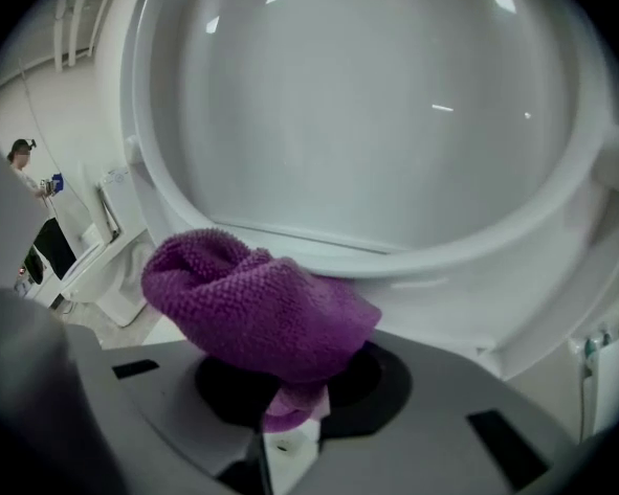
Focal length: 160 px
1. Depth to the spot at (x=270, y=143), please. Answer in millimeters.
110
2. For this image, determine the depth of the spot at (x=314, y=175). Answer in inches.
4
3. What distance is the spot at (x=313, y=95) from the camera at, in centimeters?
8
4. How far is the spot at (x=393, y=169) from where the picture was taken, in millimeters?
89
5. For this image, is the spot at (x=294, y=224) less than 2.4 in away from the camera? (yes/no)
no
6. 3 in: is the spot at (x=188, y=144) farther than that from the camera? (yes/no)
yes
